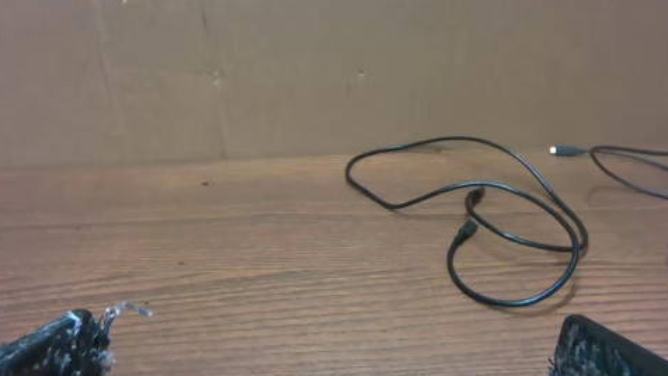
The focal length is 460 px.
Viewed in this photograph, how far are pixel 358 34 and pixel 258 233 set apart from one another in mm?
281

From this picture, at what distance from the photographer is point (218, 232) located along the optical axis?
48.0 centimetres

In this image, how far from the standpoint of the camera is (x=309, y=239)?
1.496 feet

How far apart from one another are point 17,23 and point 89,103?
5.01 inches

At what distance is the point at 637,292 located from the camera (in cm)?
36.1

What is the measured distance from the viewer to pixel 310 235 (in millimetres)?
464

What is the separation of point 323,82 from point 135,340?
38.0cm

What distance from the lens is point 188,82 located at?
0.603 m

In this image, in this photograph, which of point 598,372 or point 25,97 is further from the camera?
point 25,97

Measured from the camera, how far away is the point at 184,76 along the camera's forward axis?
600mm

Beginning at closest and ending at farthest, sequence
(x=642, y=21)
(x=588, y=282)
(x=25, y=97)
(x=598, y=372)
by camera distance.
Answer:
(x=598, y=372)
(x=588, y=282)
(x=642, y=21)
(x=25, y=97)

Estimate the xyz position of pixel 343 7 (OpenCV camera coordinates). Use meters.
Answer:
(0.012, -0.223, 0.554)

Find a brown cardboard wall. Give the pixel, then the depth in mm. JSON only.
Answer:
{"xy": [312, 32], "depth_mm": 569}

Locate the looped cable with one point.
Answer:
(508, 235)

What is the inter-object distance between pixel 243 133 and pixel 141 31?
184 millimetres

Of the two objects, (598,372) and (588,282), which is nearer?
(598,372)

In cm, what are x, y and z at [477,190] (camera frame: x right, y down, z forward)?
(16.0, 0.2, 50.5)

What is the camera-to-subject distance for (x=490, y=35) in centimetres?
56.2

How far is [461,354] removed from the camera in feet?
1.050
